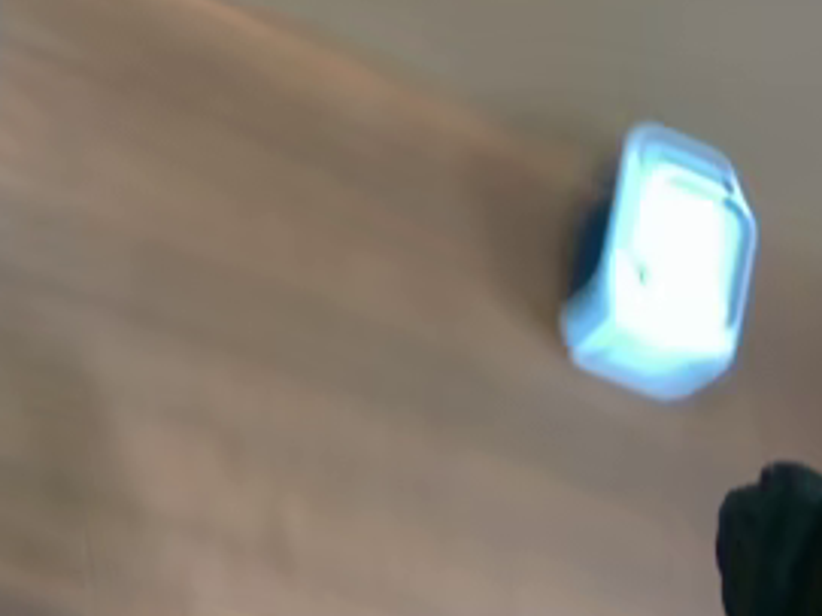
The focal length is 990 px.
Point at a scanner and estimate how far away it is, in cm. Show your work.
Pixel: (662, 262)
Endpoints: (640, 393), (683, 135)
Apparent span = sqrt((683 - 640)^2 + (393 - 135)^2) = 262 px
Physical span ≈ 16.4 cm
Distance = focal length * physical span / apparent span = 990 * 16.4 / 262 = 62.0 cm
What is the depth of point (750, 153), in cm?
67.5
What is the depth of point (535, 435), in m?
0.572
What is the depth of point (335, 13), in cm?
65.1
